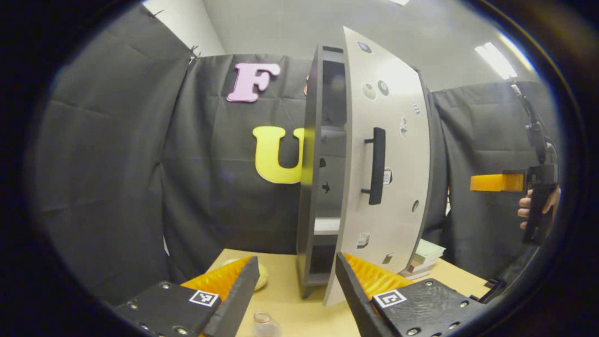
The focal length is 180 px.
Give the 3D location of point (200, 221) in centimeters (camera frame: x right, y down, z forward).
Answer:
(-52.8, 32.2, 79.7)

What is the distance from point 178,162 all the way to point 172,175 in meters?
0.09

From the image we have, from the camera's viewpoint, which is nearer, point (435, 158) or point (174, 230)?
point (174, 230)

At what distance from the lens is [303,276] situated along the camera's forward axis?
1.486 feet

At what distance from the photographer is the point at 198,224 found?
0.79m

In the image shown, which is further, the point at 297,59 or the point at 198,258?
the point at 297,59

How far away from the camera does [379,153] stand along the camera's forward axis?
0.32m

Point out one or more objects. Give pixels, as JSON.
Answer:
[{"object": "worktop", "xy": [310, 322]}]

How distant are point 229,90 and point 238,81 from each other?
8.0 centimetres

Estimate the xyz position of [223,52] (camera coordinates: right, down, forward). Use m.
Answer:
(-1.117, -1.952, 1.907)

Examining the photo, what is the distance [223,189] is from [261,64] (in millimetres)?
884

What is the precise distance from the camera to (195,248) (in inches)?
30.46

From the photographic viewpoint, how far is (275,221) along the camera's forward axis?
2.786ft

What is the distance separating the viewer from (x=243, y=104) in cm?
88.3

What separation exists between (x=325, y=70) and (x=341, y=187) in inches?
21.54

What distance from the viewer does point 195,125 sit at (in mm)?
809

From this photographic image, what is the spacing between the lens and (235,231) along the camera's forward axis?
2.732 feet

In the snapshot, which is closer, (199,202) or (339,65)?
(339,65)
